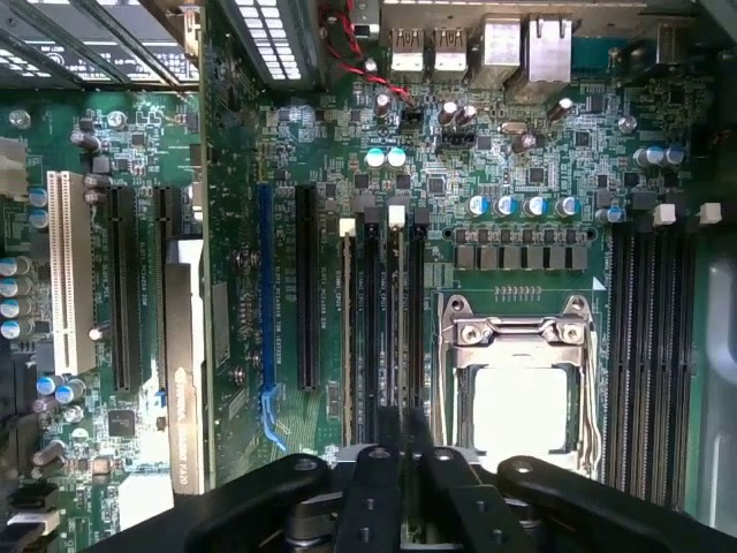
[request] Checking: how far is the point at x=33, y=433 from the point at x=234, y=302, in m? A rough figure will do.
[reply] 0.13 m
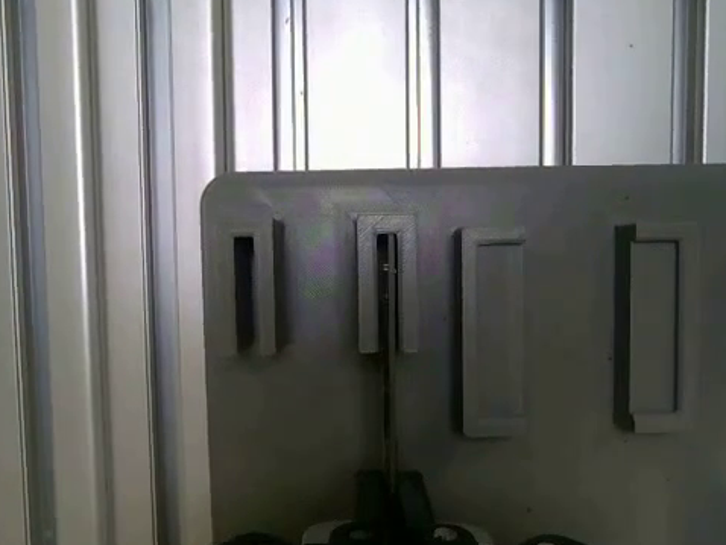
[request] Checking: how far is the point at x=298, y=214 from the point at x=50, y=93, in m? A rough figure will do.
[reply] 0.08 m
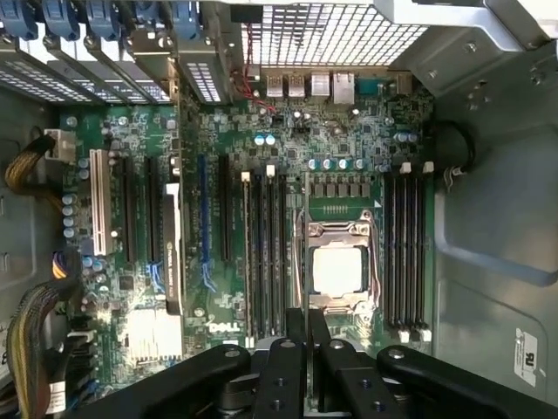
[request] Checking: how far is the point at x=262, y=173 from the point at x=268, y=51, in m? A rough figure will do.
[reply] 0.10 m
